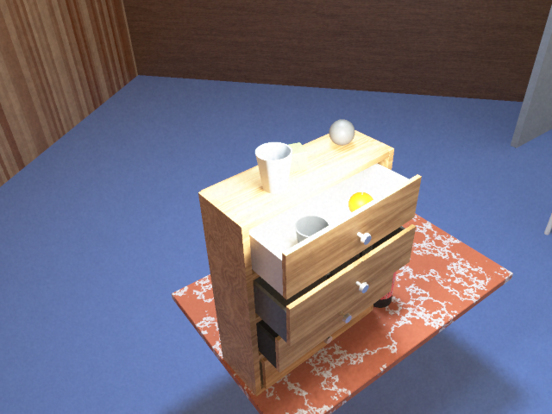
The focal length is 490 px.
[INFO] range to the spot at (324,268): 1.1 m.
[INFO] depth of the cup @ (274,169): 1.0 m.
[INFO] distance from camera to the ball @ (341,132): 1.2 m.
[INFO] distance from camera to the spot at (472,319): 2.4 m.
[INFO] the spot at (333,191) observed depth: 1.3 m.
[INFO] real distance the ball @ (341,132) to the cup @ (274,169): 0.3 m.
[INFO] camera range to the spot at (293,168): 1.2 m.
